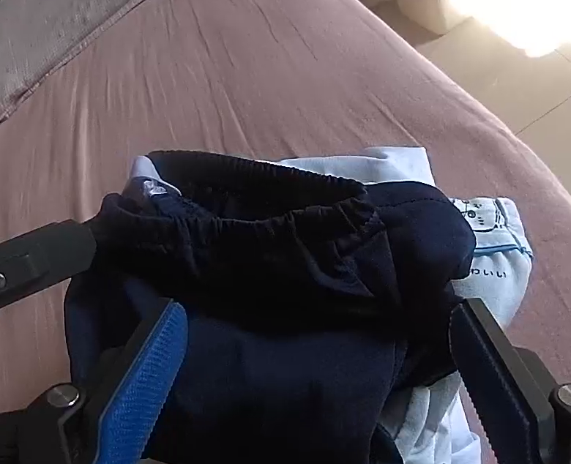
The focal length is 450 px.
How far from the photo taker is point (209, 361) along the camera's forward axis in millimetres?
173

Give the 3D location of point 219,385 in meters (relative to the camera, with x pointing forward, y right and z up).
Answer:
(0.167, -0.026, -0.059)

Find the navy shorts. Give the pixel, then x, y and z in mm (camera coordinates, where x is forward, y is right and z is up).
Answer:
[279, 320], at (174, -3, -35)

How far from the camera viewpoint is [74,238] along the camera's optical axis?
0.145m

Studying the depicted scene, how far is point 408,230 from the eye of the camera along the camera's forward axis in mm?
165

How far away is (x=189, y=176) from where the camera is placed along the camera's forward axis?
0.207 meters

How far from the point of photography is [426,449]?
0.169 meters

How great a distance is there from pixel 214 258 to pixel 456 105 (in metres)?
0.231

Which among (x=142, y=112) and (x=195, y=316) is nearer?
(x=195, y=316)

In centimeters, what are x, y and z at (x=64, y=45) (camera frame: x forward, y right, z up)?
(63.9, -37.3, 29.7)

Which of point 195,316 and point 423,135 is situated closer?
point 195,316

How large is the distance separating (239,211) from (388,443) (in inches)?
4.37

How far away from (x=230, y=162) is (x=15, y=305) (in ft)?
1.284

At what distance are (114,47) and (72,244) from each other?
1.780ft

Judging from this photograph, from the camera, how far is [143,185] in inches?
8.06

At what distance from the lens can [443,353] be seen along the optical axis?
0.508 feet

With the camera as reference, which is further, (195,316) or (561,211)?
(561,211)

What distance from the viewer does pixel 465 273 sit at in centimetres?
16.3

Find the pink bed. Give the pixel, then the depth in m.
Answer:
[206, 72], 0.454 m
